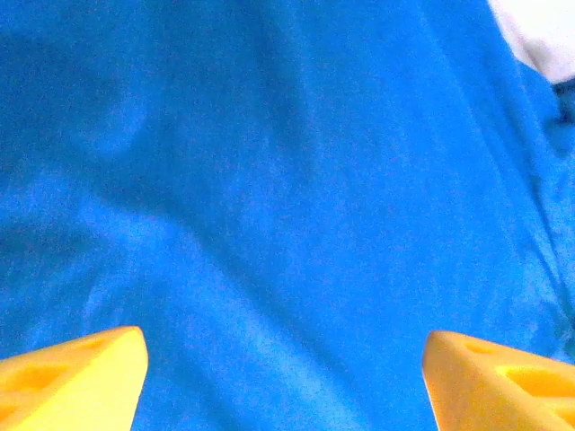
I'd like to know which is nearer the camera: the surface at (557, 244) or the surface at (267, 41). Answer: It looks like the surface at (267, 41) is nearer.
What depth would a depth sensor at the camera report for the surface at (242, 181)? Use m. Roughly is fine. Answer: The camera is 0.14 m from the surface at (242, 181).
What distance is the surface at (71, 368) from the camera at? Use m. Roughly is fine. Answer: Roughly 0.07 m.
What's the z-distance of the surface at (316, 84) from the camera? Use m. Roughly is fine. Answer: 0.15 m or so.
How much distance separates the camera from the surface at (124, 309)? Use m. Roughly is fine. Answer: Looks like 0.12 m.
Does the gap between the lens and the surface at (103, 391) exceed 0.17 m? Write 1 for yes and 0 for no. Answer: 0
